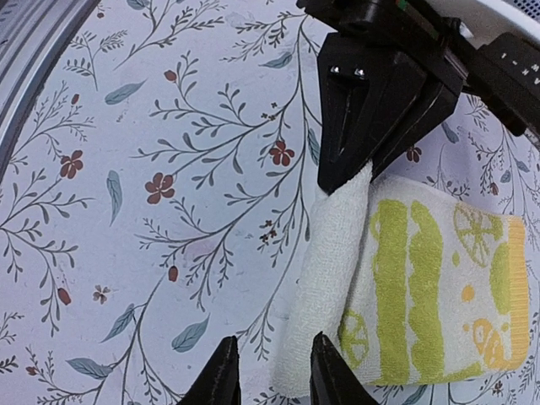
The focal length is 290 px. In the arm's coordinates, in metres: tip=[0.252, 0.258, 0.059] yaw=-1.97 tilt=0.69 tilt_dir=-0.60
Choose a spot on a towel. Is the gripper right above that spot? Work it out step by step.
Towel: pixel (434, 312)
Going straight down, the gripper lands at: (257, 321)
Offset right in the picture ≈ 0.105 m
Offset up in the picture ≈ -0.004 m
Picture right, in the arm's axes = (cos(yaw), sin(yaw)) = (cos(-1.97), sin(-1.97)) = (-0.389, -0.921)
Picture up, in the arm's axes = (-sin(yaw), cos(yaw)) = (0.921, -0.389)
Move = offset right · picture right + offset up · picture up = 0.105 · (-0.389, -0.921) + (-0.004) · (0.921, -0.389) = (-0.045, -0.095) m
Target = tip + move = (0.252, 0.258) + (-0.045, -0.095) = (0.207, 0.163) m
Length of the move = √((-0.045)² + (-0.095)²) = 0.105 m
Lined up (within 0.02 m)? 0.105 ≥ 0.02, so no
